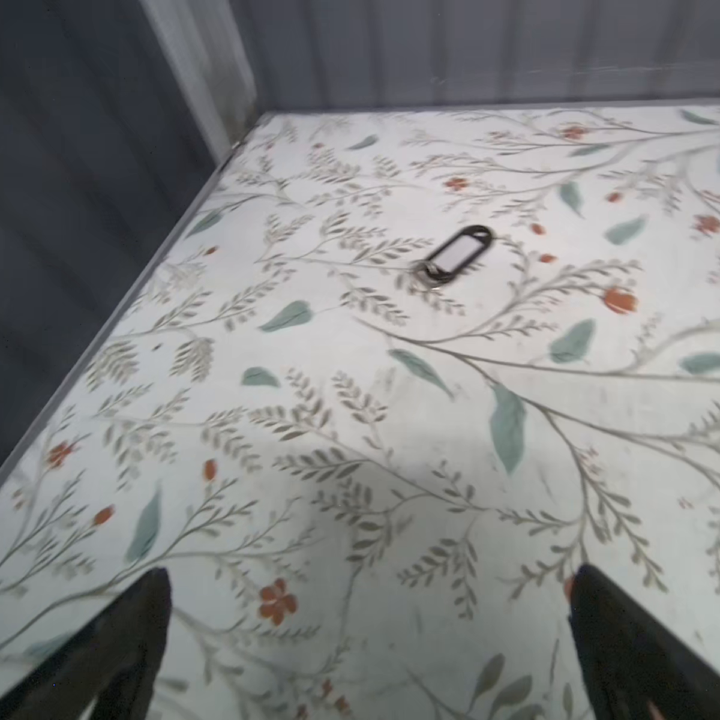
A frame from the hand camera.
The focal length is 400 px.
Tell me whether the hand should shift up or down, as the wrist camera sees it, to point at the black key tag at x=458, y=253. up
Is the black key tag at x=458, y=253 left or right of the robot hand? right
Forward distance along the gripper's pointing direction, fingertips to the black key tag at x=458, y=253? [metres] about 0.175 m
